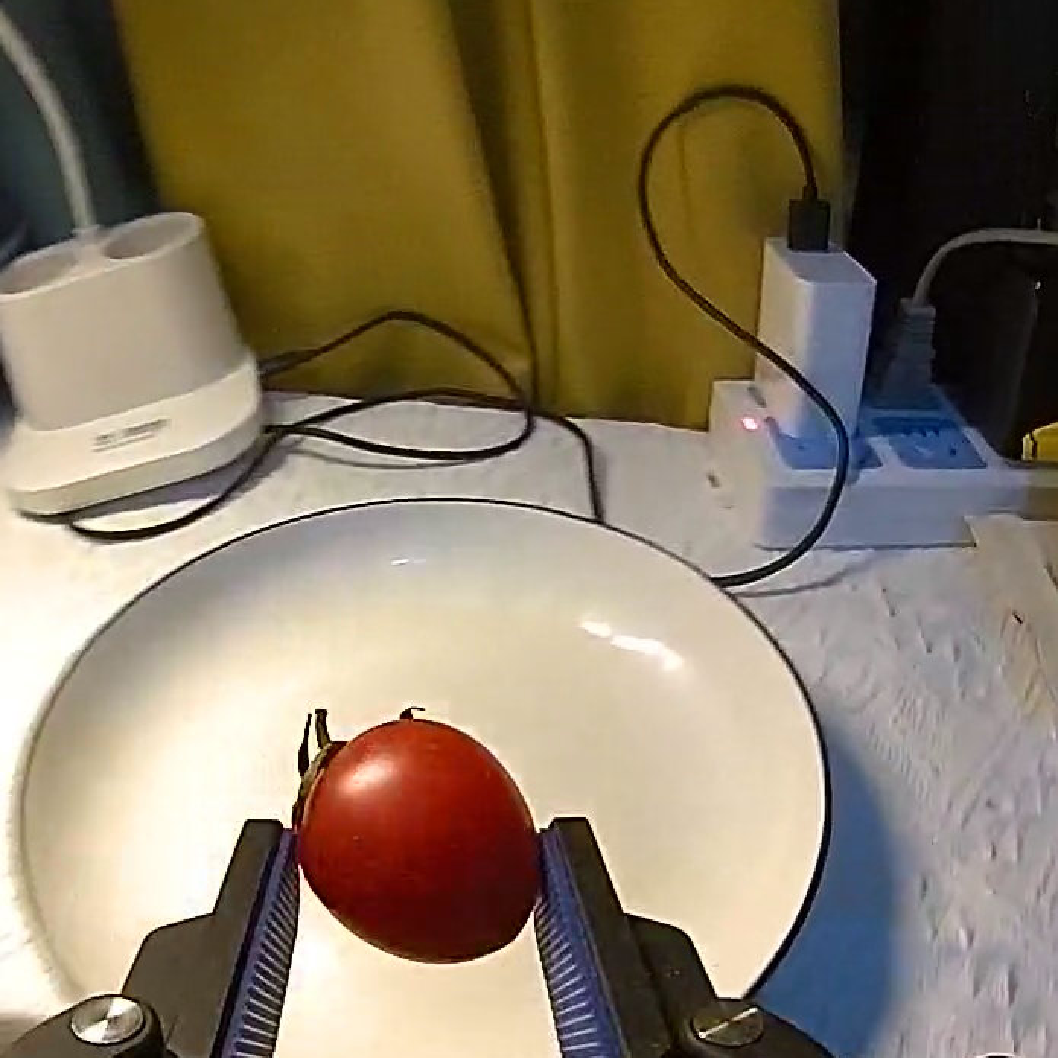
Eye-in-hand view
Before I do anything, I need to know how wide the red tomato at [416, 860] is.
roughly 3.1 cm
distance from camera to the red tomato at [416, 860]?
Around 11.1 cm.
